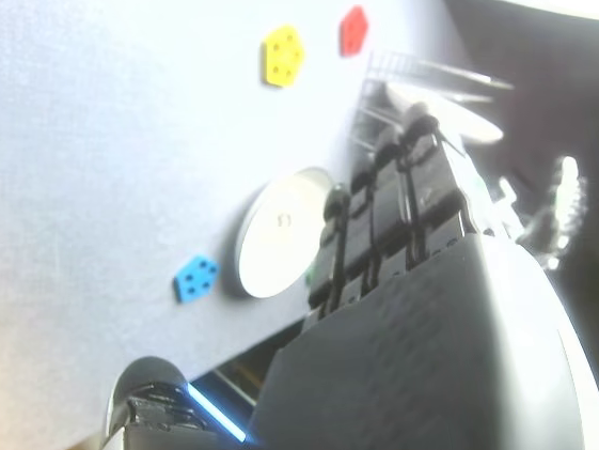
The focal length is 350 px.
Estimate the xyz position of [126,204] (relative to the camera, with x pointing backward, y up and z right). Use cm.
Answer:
(-28.4, 1.5, -13.1)

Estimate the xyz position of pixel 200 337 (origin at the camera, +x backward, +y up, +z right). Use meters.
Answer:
(-0.425, -0.134, -0.117)

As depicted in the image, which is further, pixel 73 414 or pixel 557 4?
pixel 557 4

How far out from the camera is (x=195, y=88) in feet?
0.954

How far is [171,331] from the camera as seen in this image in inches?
15.02

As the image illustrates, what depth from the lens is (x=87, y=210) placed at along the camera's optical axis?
0.263 m

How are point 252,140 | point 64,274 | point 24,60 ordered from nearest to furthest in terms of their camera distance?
point 24,60
point 64,274
point 252,140

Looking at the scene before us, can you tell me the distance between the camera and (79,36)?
0.723 ft

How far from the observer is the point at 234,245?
15.95 inches

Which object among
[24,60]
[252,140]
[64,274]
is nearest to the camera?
[24,60]

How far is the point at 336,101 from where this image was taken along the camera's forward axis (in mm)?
440

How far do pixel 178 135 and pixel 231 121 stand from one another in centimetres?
5.4

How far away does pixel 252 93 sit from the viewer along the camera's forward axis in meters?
0.335

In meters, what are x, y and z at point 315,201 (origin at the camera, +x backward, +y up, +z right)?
(-0.467, 0.031, 0.021)

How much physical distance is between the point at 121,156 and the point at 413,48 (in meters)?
0.463

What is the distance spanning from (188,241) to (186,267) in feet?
0.091

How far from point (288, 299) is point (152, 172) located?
0.333 metres

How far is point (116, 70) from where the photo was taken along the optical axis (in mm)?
243

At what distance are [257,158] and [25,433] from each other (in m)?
0.310

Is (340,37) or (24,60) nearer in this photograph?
(24,60)

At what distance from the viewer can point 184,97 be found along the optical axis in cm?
28.6

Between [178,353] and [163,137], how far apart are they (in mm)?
246

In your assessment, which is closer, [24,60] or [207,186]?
[24,60]
